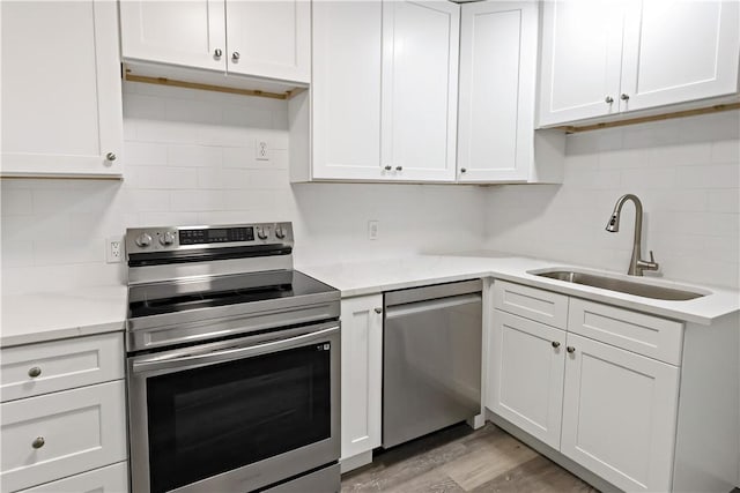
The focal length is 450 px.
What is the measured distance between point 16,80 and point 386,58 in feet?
4.98

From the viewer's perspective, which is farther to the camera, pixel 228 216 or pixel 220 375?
pixel 228 216

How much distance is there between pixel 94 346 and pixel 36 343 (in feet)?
0.50

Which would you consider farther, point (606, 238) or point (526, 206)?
point (526, 206)

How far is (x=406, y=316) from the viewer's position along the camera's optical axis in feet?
6.88

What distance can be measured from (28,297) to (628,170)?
280 centimetres

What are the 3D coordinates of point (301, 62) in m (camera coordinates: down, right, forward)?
(-0.83, -0.31, 2.03)

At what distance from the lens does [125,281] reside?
200 centimetres

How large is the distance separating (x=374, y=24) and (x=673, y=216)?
1.71 metres

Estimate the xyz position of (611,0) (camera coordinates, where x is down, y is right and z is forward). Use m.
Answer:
(-1.13, 1.11, 2.06)

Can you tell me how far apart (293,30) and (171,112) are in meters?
0.67

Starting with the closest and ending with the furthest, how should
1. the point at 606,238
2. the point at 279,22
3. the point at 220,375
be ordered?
1. the point at 220,375
2. the point at 279,22
3. the point at 606,238

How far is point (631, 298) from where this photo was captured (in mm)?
1747

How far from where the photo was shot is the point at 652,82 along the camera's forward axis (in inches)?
76.1

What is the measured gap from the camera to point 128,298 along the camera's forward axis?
67.9 inches

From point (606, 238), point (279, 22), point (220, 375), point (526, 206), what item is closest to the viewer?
point (220, 375)

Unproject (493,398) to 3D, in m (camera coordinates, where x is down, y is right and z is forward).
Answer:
(0.82, 0.66, 2.41)

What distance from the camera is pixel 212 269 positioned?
2076 mm

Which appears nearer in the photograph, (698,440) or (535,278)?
(698,440)

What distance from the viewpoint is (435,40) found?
94.3 inches

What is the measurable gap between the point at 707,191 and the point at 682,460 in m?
1.16

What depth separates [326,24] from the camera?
207 cm

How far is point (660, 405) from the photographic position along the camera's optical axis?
1.65 metres
